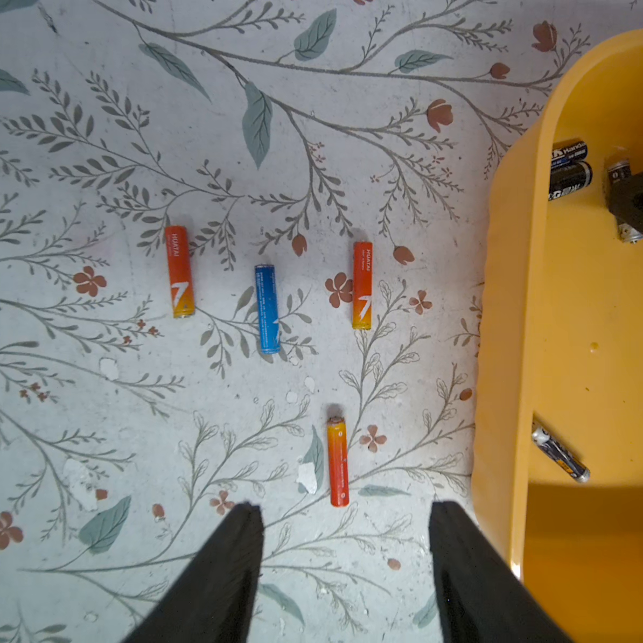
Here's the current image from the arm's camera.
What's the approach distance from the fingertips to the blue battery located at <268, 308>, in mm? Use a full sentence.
The forward distance from the fingertips along the tool axis to the blue battery located at <268, 308> is 106 millimeters.
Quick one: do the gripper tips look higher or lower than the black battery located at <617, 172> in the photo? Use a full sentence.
In the photo, the gripper tips appear lower than the black battery located at <617, 172>.
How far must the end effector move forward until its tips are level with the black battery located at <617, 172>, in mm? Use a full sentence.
The approach depth from the fingertips to the black battery located at <617, 172> is about 152 millimeters.
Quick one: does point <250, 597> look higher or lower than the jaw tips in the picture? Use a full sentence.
Point <250, 597> is lower in the picture.
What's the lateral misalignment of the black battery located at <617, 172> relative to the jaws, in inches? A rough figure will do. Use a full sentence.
The side-to-side move that centers the gripper on the black battery located at <617, 172> is 6 inches right.
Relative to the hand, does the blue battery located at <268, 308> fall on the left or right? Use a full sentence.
The side of the gripper that the blue battery located at <268, 308> is on is the left.
